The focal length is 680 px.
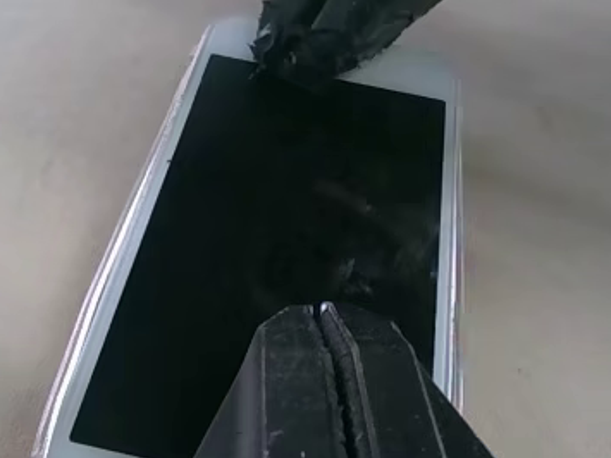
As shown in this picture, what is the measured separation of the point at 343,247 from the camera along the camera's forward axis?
0.392 feet

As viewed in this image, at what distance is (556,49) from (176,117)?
102 mm

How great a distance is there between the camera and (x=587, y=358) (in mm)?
117

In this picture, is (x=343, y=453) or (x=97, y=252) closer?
(x=343, y=453)

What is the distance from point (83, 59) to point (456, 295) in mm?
95

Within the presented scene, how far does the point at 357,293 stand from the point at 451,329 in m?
0.016

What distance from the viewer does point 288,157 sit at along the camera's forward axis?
13.1 cm

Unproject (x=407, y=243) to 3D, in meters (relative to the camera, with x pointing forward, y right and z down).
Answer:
(0.122, 0.018, 0.003)

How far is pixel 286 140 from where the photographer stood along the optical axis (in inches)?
5.25

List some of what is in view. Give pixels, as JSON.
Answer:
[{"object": "clear plastic phone case", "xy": [57, 377]}]

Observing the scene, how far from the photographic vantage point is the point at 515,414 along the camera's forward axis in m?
0.107

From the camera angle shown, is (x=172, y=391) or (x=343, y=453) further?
(x=172, y=391)

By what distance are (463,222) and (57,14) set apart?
0.104 m

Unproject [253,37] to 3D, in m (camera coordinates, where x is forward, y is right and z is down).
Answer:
(0.148, -0.011, -0.040)

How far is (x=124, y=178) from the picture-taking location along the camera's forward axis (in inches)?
5.04

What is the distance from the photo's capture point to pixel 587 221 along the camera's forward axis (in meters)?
0.140

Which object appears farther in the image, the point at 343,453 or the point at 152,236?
the point at 152,236

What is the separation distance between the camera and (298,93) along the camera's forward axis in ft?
0.458
